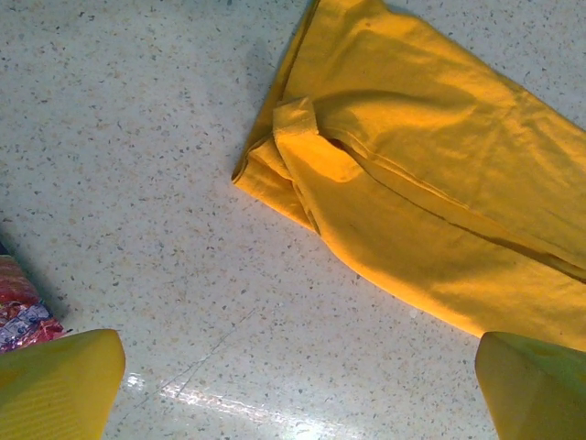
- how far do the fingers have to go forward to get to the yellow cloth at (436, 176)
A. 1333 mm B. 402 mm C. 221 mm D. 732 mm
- C. 221 mm
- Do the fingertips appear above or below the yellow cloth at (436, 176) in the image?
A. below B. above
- A. below
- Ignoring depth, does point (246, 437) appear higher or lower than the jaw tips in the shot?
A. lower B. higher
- A. lower
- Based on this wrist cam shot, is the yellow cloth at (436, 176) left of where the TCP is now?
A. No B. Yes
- A. No
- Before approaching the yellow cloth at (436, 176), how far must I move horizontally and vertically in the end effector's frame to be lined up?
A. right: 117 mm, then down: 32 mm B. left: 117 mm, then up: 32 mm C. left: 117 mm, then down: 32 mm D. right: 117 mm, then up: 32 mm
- A. right: 117 mm, then down: 32 mm
